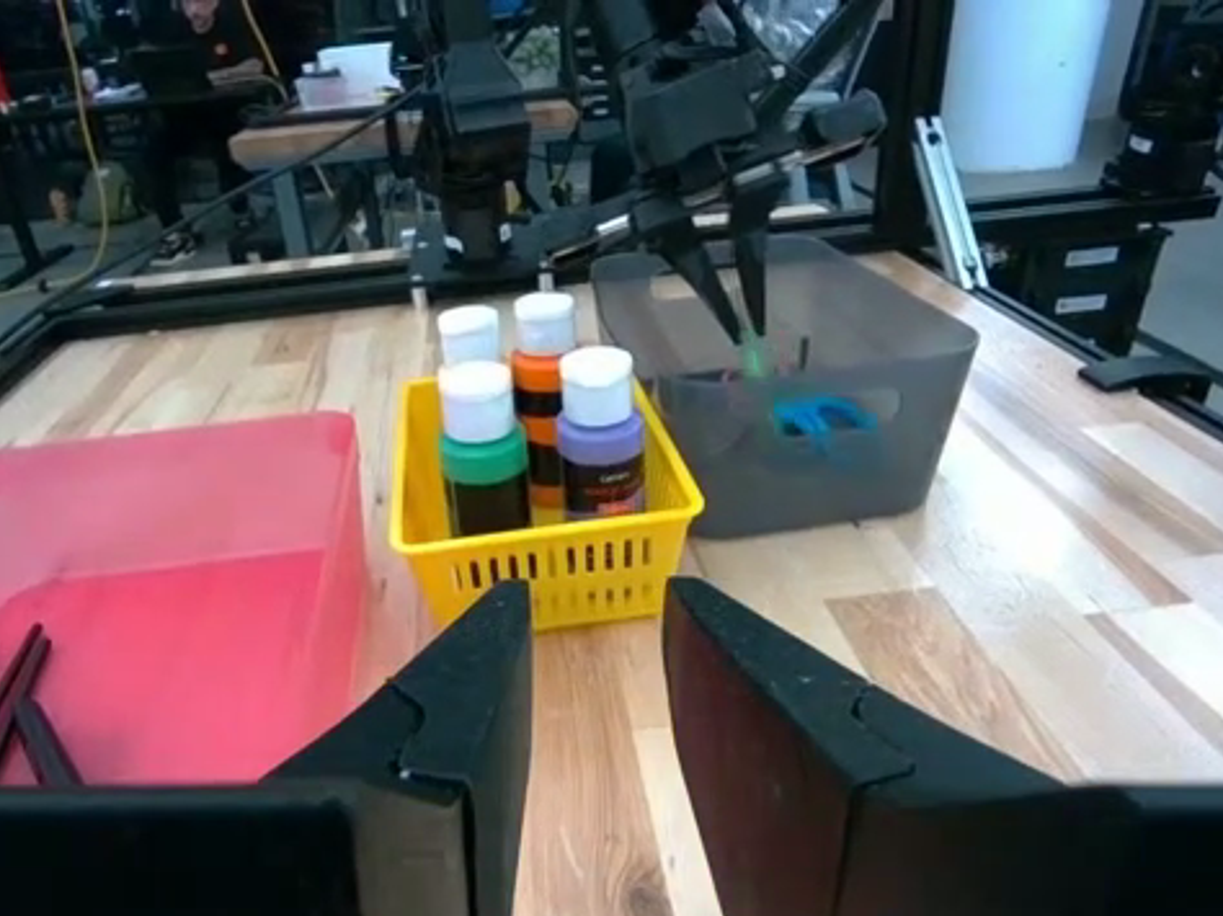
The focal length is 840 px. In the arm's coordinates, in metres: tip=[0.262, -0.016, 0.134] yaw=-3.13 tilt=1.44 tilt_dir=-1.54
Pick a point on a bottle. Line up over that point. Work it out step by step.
Bottle: pixel (597, 427)
Spot straight below the gripper: below the image
Gap right in the image ≈ 0.006 m
Gap up in the image ≈ 0.195 m
Image right, in the arm's axes = (cos(yaw), sin(yaw)) = (cos(-3.13), sin(-3.13)) = (-1.000, -0.012)
Image up, in the arm's axes = (-sin(yaw), cos(yaw)) = (0.012, -1.000)
Move = gap right * image right + gap up * image up = 0.006 * (-1.000, -0.012) + 0.195 * (0.012, -1.000) = (-0.004, -0.195) m
New position = tip + move = (0.262, -0.016) + (-0.004, -0.195) = (0.258, -0.211) m
Length of the move = sqrt((-0.004)^2 + (-0.195)^2) = 0.195 m
Already lined up (within 0.02 m)? 0.195 >= 0.02, so no
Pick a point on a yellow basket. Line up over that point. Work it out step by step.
Yellow basket: pixel (597, 566)
Spot straight below the gripper: below the image
Gap right in the image ≈ 0.002 m
Gap up in the image ≈ 0.173 m
Image right, in the arm's axes = (cos(yaw), sin(yaw)) = (cos(-3.13), sin(-3.13)) = (-1.000, -0.012)
Image up, in the arm's axes = (-sin(yaw), cos(yaw)) = (0.012, -1.000)
Move = gap right * image right + gap up * image up = 0.002 * (-1.000, -0.012) + 0.173 * (0.012, -1.000) = (0.000, -0.173) m
New position = tip + move = (0.262, -0.016) + (0.000, -0.173) = (0.262, -0.189) m
Length of the move = sqrt(0.000^2 + (-0.173)^2) = 0.173 m
Already lined up (within 0.02 m)? 0.173 >= 0.02, so no
